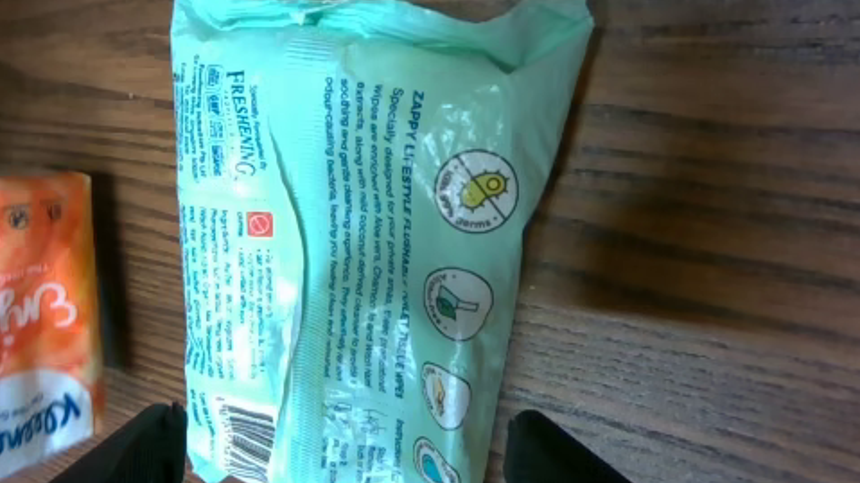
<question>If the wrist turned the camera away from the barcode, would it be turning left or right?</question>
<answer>Right</answer>
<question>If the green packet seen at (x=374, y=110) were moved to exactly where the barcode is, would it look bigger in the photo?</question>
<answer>No</answer>
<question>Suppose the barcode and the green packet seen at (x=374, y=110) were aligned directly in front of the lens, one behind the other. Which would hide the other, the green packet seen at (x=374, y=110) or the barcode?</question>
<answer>The green packet</answer>
